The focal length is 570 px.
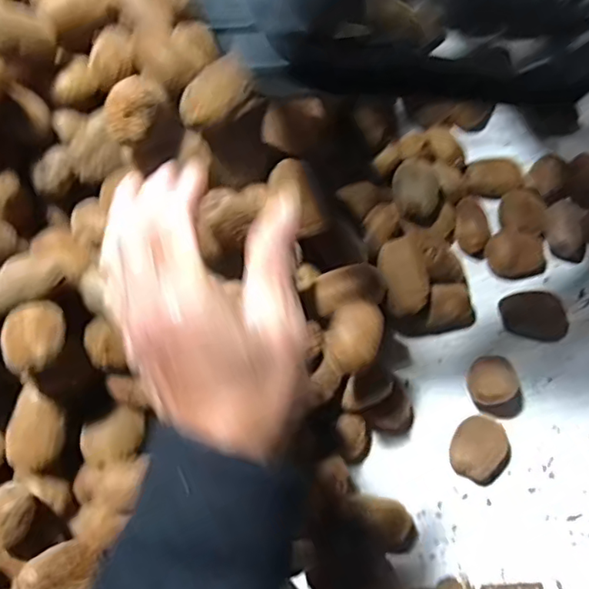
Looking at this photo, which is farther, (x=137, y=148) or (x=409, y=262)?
(x=409, y=262)

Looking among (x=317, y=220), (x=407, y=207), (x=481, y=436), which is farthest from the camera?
(x=407, y=207)

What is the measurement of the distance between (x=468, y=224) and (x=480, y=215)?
0.068ft

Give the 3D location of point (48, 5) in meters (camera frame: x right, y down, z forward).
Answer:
(-0.193, -0.226, 0.444)

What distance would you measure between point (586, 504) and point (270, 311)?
0.47m

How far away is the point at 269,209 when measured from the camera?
0.27 metres

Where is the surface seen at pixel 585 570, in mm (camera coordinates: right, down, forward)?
(277, 263, 539)

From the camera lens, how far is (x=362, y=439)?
1.831 feet

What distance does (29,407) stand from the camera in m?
0.47

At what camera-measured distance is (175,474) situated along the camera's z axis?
25.6 centimetres

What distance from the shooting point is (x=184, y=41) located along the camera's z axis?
467 mm

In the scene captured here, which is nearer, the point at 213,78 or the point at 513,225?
the point at 213,78

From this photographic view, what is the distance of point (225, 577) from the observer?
248 mm

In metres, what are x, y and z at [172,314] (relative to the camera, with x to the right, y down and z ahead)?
(-0.053, 0.009, 0.247)

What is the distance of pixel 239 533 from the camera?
0.25 m

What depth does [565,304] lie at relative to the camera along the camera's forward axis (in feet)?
2.13

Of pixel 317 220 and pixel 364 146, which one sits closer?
pixel 317 220

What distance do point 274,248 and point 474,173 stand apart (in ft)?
1.61

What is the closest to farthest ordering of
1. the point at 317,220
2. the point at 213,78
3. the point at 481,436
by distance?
1. the point at 213,78
2. the point at 317,220
3. the point at 481,436

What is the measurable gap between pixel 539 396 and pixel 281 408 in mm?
440

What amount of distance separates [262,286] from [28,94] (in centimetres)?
31.0

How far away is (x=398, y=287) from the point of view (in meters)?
0.58

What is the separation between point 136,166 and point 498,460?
0.43 meters
